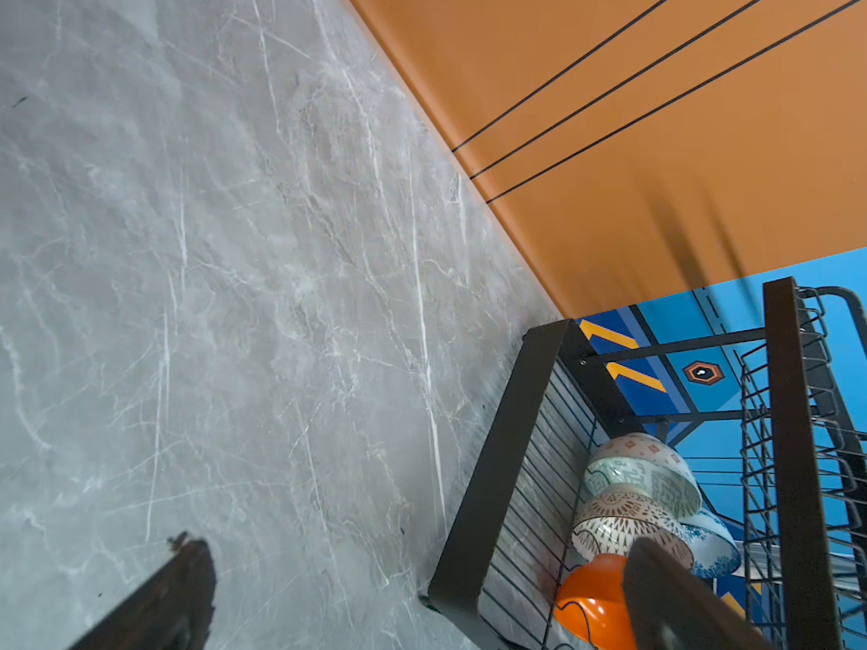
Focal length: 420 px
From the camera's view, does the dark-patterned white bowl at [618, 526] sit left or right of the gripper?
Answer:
right
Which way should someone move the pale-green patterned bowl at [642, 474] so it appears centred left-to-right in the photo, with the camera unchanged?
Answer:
left
